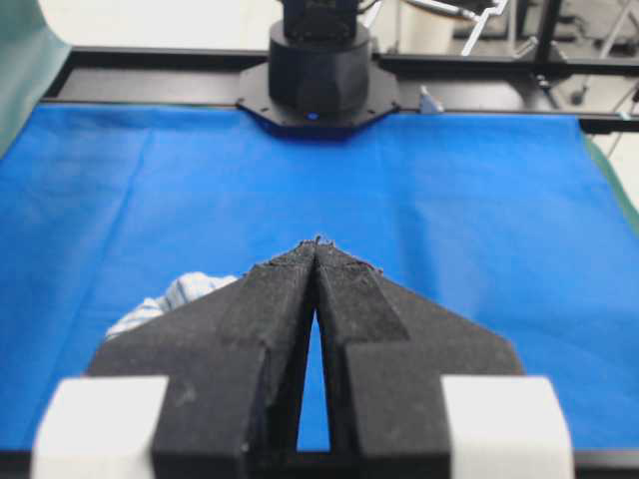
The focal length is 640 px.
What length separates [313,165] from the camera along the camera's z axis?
2.280 ft

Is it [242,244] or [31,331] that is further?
[242,244]

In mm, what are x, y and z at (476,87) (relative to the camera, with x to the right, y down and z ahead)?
(226, -197, 853)

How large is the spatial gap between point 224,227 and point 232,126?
17.0 centimetres

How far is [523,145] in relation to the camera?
2.381 ft

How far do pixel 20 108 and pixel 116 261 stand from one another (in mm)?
284

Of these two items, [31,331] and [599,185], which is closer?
[31,331]

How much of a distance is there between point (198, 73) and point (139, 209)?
0.306m

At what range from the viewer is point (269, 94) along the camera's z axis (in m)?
0.782

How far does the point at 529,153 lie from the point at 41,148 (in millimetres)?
549

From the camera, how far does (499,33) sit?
8.298 feet

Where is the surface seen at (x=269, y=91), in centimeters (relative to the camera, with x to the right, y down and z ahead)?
(-4.9, -17.6, 78.4)

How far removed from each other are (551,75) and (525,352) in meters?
0.883

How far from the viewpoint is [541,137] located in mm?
737

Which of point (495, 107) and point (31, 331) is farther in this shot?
point (495, 107)

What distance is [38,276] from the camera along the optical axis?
1.877ft

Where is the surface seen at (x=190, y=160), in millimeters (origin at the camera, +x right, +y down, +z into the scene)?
(-130, -81, 699)

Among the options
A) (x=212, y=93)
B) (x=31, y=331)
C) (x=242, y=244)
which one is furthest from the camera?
(x=212, y=93)

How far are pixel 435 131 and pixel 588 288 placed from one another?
10.72 inches

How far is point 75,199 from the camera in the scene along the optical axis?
0.650 metres

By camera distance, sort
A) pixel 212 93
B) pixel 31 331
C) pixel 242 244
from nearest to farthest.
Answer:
pixel 31 331
pixel 242 244
pixel 212 93

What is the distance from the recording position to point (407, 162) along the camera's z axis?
0.703 meters

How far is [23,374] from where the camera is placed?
90mm
